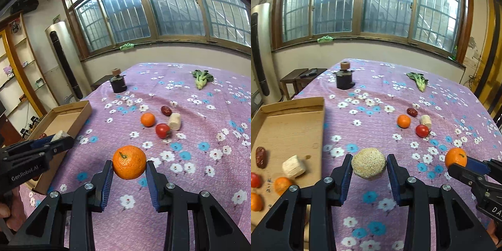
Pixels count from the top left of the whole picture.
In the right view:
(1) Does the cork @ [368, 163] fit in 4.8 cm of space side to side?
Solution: Yep.
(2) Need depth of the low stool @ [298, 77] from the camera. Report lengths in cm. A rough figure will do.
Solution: 112
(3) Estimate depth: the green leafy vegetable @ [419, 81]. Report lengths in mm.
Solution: 459
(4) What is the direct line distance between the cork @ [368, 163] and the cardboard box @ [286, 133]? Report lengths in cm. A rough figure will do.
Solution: 22
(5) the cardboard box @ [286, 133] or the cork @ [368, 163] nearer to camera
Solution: cork
